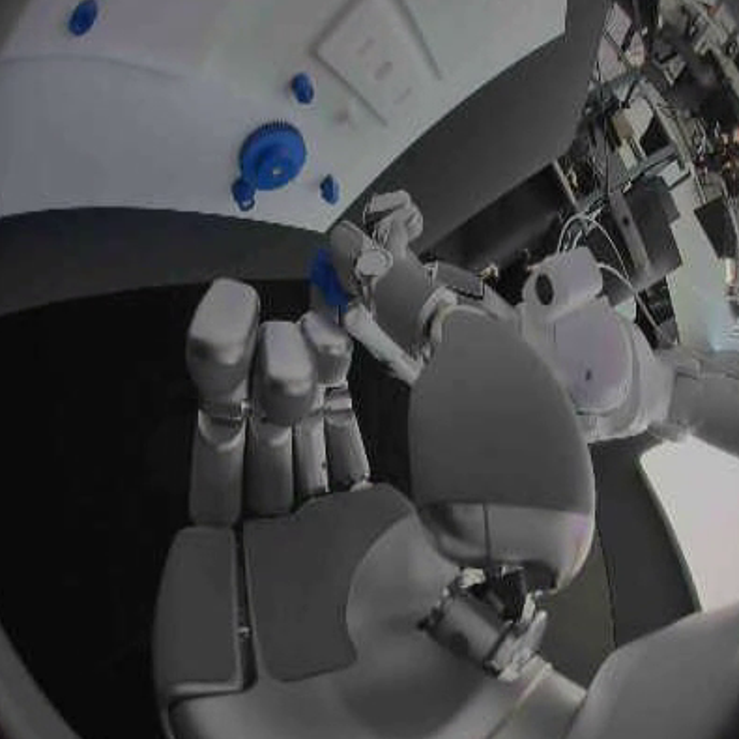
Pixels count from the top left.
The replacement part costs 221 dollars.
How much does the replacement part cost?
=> 221 dollars
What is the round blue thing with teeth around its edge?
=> A gear
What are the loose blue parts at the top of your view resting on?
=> The blue parts are resting on a white surface.
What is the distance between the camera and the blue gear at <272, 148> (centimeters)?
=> 16.4
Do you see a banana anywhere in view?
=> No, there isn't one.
